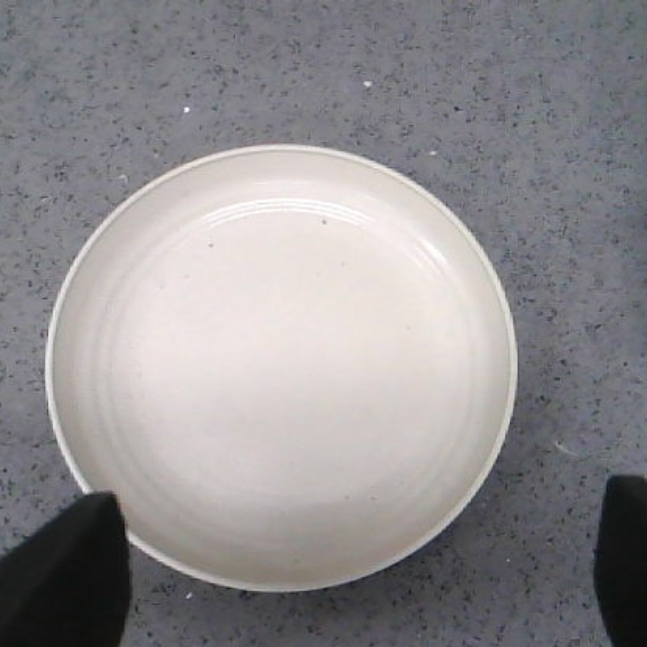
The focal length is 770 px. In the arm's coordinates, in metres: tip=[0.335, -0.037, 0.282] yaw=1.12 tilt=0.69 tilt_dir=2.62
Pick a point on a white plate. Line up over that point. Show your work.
White plate: pixel (282, 354)
Spot straight below the gripper: (319, 567)
Offset right in the picture ≈ -0.018 m
Offset up in the picture ≈ 0.092 m
Picture right, in the arm's axes = (cos(yaw), sin(yaw)) = (cos(1.12), sin(1.12)) = (0.436, 0.900)
Picture up, in the arm's axes = (-sin(yaw), cos(yaw)) = (-0.900, 0.436)
Move = offset right × picture right + offset up × picture up = -0.018 × (0.436, 0.900) + 0.092 × (-0.900, 0.436) = (-0.091, 0.024) m
New position = tip + move = (0.335, -0.037) + (-0.091, 0.024) = (0.244, -0.013) m
Length of the move = √((-0.091)² + 0.024²) = 0.094 m
Already lined up (within 0.02 m)? 0.094 ≥ 0.02, so no
